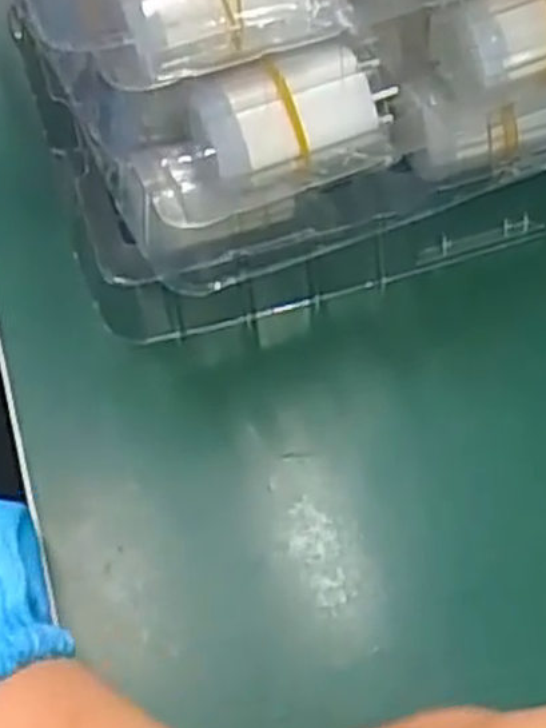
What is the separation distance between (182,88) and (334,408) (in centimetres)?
16.2

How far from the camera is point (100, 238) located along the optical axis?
337 millimetres

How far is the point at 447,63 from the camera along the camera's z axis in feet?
1.08

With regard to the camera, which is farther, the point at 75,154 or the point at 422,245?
the point at 75,154

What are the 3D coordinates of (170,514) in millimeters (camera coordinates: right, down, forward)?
(-46, 67, 462)

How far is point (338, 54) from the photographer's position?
302mm

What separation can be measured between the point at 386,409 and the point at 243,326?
92mm

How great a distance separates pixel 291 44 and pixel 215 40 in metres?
0.03

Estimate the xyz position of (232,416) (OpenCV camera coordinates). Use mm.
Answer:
(-16, 21, 410)

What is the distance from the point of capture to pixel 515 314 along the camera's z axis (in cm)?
38.3

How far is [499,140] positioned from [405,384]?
107mm

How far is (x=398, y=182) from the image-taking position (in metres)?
0.34

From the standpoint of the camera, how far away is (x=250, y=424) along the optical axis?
409 mm

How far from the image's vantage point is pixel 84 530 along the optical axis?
1.527ft

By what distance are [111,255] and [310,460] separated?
142 mm

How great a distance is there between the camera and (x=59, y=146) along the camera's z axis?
395 millimetres

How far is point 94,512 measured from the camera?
0.46 metres

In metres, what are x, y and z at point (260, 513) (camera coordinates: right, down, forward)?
(-0.005, 0.066, 0.451)
